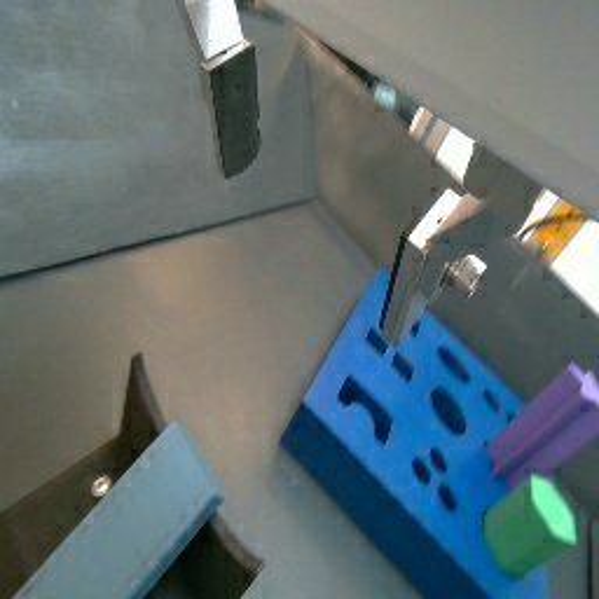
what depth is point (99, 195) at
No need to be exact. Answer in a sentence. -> The z-distance from the camera to point (99, 195) is 35 cm.
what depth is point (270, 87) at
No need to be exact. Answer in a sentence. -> The z-distance from the camera to point (270, 87) is 53 cm.
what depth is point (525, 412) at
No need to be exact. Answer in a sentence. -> The z-distance from the camera to point (525, 412) is 34 cm.
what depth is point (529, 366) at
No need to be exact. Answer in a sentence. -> The z-distance from the camera to point (529, 366) is 48 cm.
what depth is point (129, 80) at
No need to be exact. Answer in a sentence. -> The z-distance from the camera to point (129, 80) is 38 cm.
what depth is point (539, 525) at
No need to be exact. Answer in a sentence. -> The z-distance from the camera to point (539, 525) is 27 cm.
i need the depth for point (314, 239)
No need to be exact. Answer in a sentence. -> From the viewpoint of this photo, point (314, 239) is 55 cm away.
